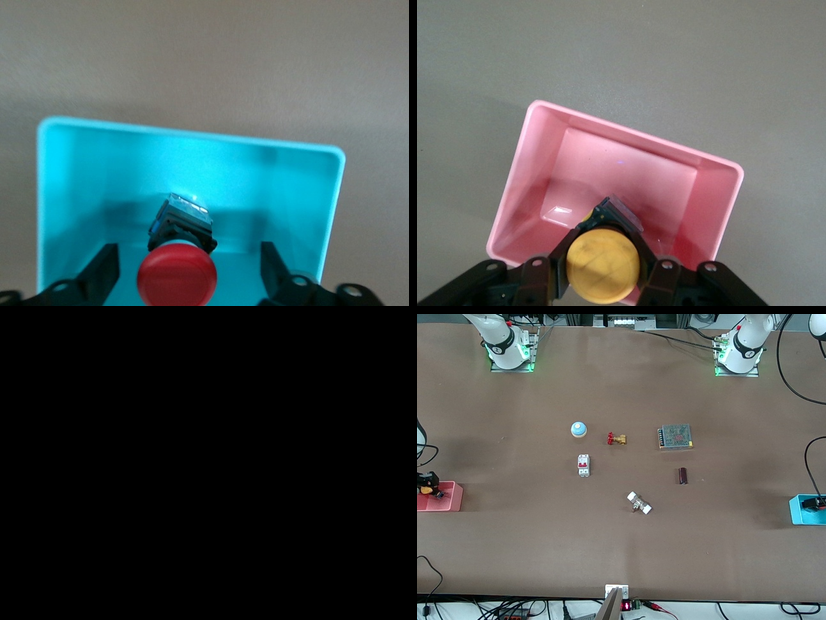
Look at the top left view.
<question>Tell me the distance from the camera to pixel x=74, y=211.
A. 29.4 centimeters B. 124.8 centimeters C. 60.6 centimeters D. 14.3 centimeters</question>
<answer>D</answer>
<question>Tell me the distance from the camera to the red button at x=177, y=276.
A. 11.5 centimeters B. 22.0 centimeters</question>
<answer>A</answer>
<question>Tell me the distance from the camera to the cyan box at x=76, y=172.
A. 38.3 centimeters B. 8.5 centimeters C. 23.2 centimeters D. 14.1 centimeters</question>
<answer>D</answer>
<question>Tell me the distance from the camera to pixel x=184, y=16.
A. 16.9 centimeters B. 37.0 centimeters</question>
<answer>A</answer>
<question>Tell me the distance from the camera to pixel x=347, y=135.
A. 19.3 centimeters B. 5.7 centimeters C. 3.1 centimeters D. 10.5 centimeters</question>
<answer>A</answer>
